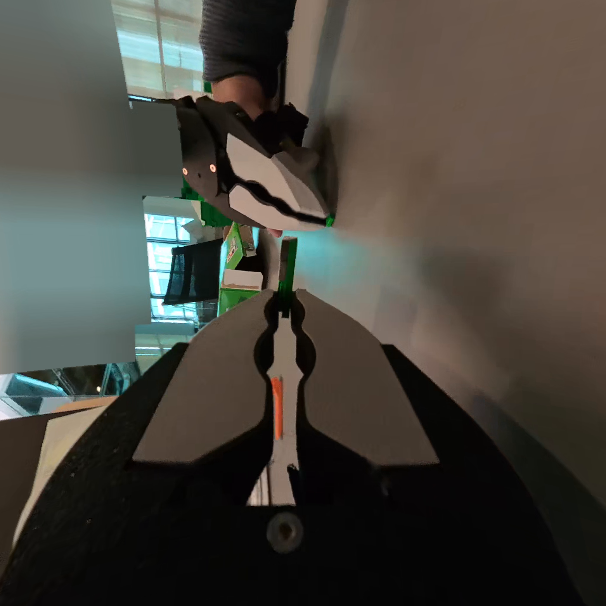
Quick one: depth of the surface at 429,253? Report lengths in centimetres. about 13.0 centimetres
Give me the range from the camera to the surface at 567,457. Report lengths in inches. about 3.0 inches
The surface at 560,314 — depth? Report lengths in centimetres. about 8.1 centimetres
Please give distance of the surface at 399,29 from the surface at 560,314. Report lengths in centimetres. about 16.2 centimetres
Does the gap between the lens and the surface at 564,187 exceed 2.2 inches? yes
